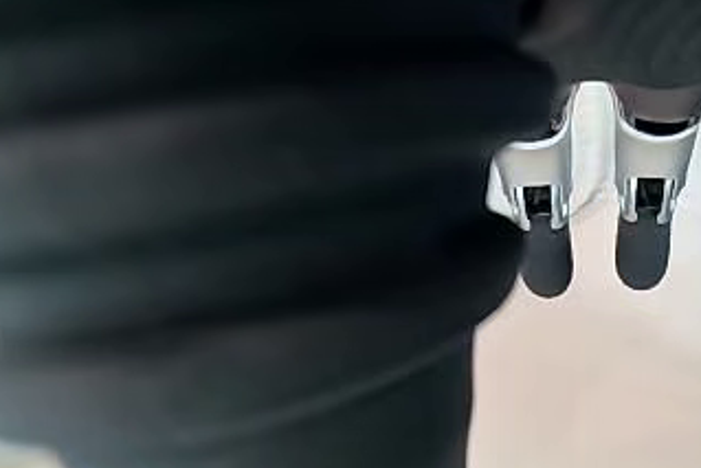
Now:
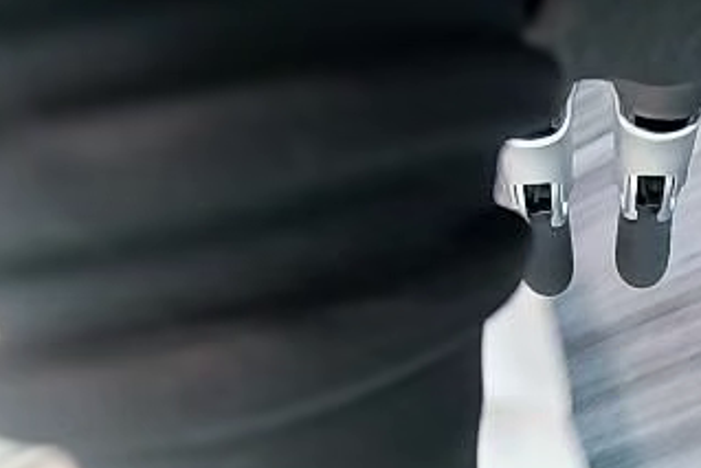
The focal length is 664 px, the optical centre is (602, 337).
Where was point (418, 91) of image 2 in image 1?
on the gripper
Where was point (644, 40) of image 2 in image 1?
on the gripper
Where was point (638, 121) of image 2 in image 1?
on the gripper
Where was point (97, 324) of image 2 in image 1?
on the gripper
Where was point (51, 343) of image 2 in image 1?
on the gripper
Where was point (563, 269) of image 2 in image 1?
on the gripper
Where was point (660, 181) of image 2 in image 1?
on the gripper
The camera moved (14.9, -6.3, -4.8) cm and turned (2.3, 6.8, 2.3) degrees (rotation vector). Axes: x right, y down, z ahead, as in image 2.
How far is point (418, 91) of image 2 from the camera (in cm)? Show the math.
Same point in image 1: it moves with the camera, so can't triangulate
Estimated depth ≈ 5.1 cm
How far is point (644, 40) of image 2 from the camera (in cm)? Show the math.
Same point in image 1: it moves with the camera, so can't triangulate
Estimated depth ≈ 7.5 cm
